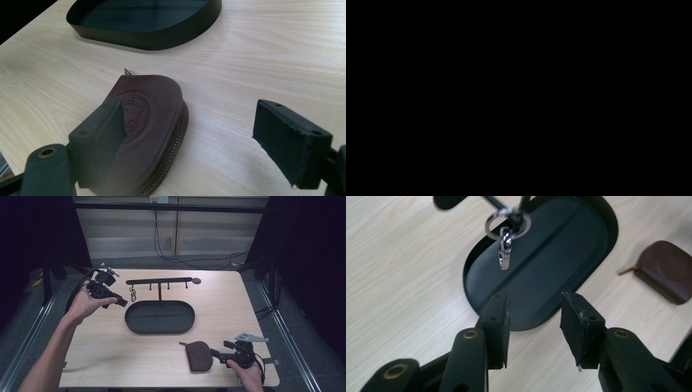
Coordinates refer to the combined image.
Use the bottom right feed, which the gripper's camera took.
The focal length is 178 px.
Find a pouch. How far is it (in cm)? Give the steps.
Location: (668, 271)
Edges: (653, 289), (675, 246)
Size in pixels = √((675 - 653)² + (289 - 246)²) = 48 px
Actual size ≈ 8.7 cm
Depth = focal length · actual size / size in pixels = 178 · 8.7 / 48 = 32.3 cm
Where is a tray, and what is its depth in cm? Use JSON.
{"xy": [550, 265], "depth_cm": 29.8}
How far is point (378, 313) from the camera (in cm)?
24.5
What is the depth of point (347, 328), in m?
0.236
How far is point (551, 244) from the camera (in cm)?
30.5
